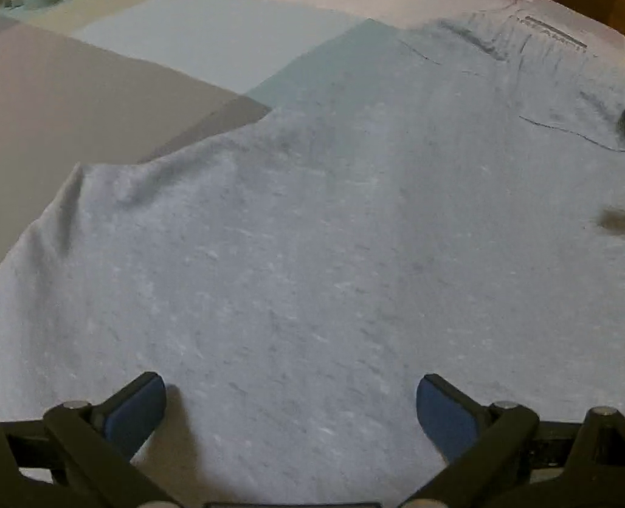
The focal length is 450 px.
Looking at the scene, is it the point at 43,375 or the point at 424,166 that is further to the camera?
the point at 424,166

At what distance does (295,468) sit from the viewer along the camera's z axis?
137 millimetres

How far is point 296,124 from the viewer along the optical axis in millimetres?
236

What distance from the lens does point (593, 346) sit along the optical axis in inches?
6.72

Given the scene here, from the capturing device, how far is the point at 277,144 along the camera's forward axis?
0.746 ft

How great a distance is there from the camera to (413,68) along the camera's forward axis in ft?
0.912

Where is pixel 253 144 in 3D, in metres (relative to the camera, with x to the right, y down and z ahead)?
(-0.029, -0.056, 0.225)

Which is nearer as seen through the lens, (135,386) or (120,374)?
(135,386)

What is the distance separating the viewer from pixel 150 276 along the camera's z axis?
0.182 metres

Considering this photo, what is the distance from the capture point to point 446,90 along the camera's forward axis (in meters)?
0.267

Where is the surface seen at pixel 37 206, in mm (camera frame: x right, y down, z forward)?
(-149, -28, 214)

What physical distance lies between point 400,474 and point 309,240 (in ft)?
0.346

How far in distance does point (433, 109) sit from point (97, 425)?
242 millimetres

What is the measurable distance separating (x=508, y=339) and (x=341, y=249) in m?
0.082

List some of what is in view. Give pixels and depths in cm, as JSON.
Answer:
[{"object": "patchwork bedsheet", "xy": [53, 119], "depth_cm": 26.8}, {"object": "light blue-grey garment", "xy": [328, 240], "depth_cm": 20.1}]

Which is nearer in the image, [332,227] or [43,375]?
[43,375]

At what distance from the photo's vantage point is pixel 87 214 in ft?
0.644

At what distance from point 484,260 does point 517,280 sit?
0.019 m
